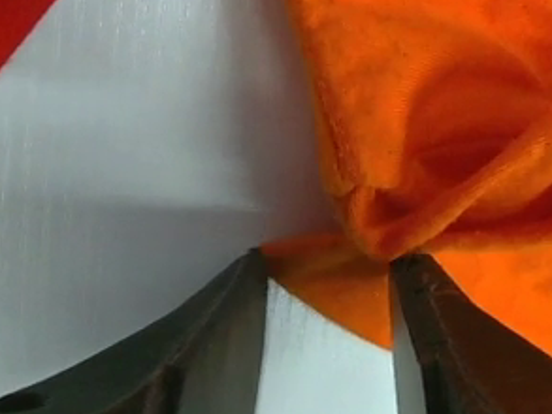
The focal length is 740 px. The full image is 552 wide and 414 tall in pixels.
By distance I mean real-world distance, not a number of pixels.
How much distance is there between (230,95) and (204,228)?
27mm

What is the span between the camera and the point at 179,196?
14.4 cm

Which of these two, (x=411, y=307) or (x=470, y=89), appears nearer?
(x=411, y=307)

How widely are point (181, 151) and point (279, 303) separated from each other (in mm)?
42

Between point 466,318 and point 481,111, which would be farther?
point 481,111

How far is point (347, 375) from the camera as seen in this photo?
17.4 cm

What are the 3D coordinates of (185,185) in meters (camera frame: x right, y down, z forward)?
(-0.017, -0.004, 0.143)

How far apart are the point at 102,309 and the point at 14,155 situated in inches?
1.36

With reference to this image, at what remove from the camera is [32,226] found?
0.137 meters

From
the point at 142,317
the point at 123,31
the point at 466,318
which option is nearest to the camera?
the point at 466,318

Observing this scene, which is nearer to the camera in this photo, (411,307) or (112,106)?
(411,307)

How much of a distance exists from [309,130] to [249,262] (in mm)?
30

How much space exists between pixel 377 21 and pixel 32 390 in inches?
3.30

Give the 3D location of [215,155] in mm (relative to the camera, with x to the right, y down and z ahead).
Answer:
(-11, -10, 143)

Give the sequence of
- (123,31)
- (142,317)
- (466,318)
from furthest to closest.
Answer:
1. (142,317)
2. (123,31)
3. (466,318)

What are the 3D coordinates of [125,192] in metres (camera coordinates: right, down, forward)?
(-0.028, -0.003, 0.140)

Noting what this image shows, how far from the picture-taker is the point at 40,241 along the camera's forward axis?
13.8 cm

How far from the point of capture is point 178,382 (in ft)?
0.274

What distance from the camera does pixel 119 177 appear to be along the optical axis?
0.455 ft

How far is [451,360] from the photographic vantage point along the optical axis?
0.284ft

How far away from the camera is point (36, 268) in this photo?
0.140 m

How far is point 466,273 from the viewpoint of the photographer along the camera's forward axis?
0.161m
